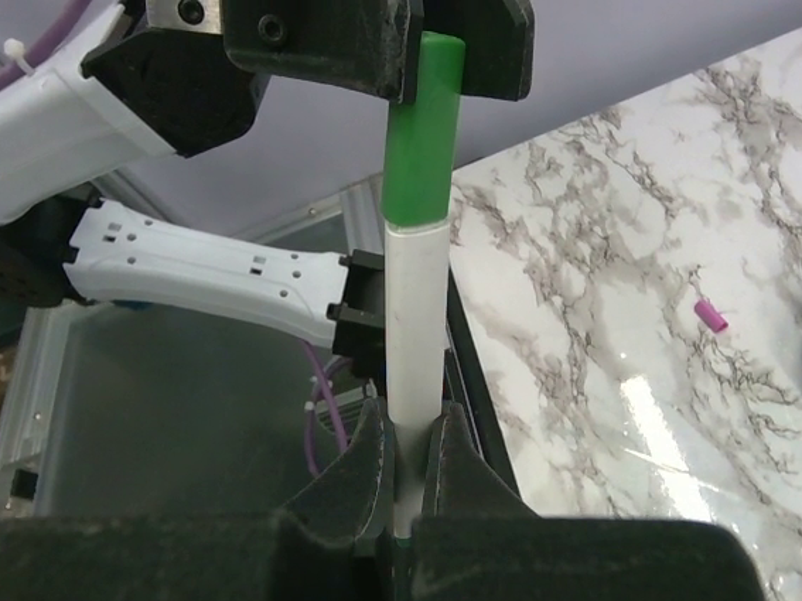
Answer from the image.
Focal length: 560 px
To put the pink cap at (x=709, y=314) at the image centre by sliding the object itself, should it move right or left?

left

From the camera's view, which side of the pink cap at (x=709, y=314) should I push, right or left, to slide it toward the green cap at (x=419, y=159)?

right

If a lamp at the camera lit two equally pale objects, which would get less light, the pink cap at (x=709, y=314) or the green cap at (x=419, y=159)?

the pink cap

